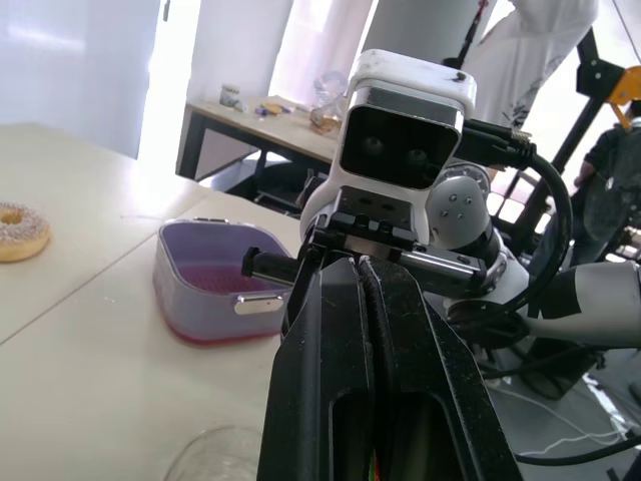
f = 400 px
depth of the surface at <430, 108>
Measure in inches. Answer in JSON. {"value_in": 5.2}
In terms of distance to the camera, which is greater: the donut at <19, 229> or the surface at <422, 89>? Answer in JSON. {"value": "donut at <19, 229>"}
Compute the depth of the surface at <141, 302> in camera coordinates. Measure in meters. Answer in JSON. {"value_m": 0.429}
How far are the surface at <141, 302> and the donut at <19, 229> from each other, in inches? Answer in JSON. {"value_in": 6.0}
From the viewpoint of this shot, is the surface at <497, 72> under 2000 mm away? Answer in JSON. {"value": true}
